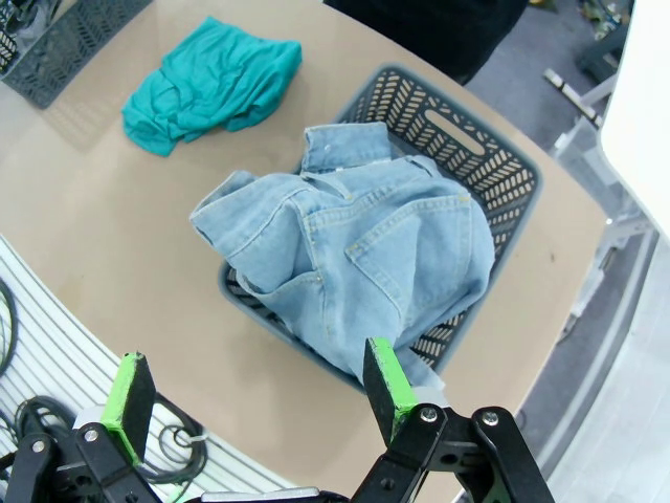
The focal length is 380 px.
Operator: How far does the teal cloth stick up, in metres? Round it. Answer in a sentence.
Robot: In this pose, the height of the teal cloth is 0.05 m.
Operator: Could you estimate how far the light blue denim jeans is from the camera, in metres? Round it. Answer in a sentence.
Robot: From the viewpoint of this photo, the light blue denim jeans is 0.31 m away.
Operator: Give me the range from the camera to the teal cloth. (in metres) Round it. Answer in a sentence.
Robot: The camera sees the teal cloth at a depth of 0.45 m.
